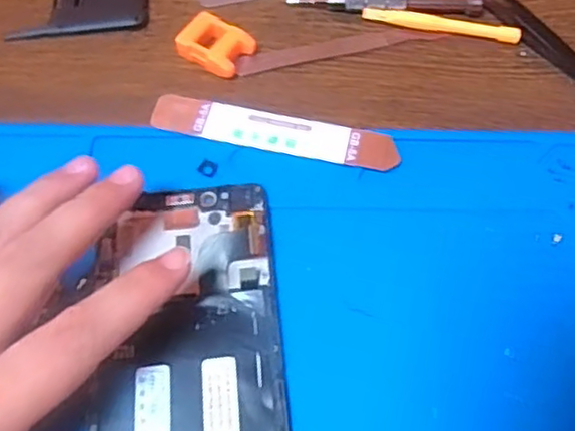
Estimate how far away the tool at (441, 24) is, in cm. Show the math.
Edge pixels: (361, 12), (522, 37)
Actual size parallel to the image plane ≈ 8.8 cm
Apparent size = √((522 - 361)² + (37 - 12)²) = 163 px
Focal length ≈ 660 px
Depth = focal length × actual size / apparent size = 660 × 8.8 / 163 = 35.6 cm
